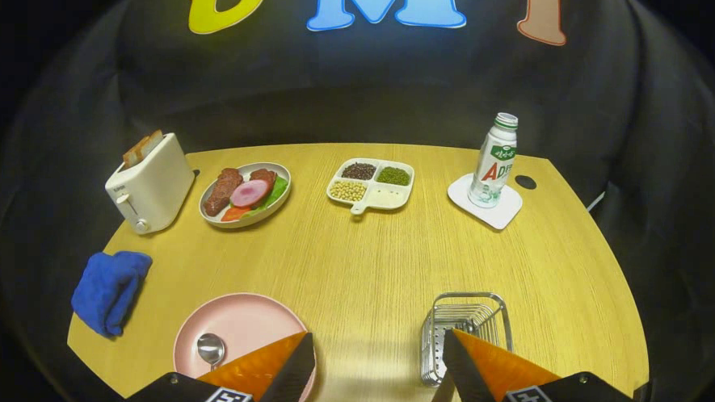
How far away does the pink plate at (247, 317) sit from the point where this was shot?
Around 30 cm
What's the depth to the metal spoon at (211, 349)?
Around 25 cm
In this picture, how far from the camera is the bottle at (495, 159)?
Around 39 cm
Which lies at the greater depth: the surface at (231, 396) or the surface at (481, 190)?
The surface at (481, 190)
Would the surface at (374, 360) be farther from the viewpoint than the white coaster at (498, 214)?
No
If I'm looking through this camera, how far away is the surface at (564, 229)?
Around 40 cm
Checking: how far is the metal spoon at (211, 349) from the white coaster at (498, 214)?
Around 52 cm
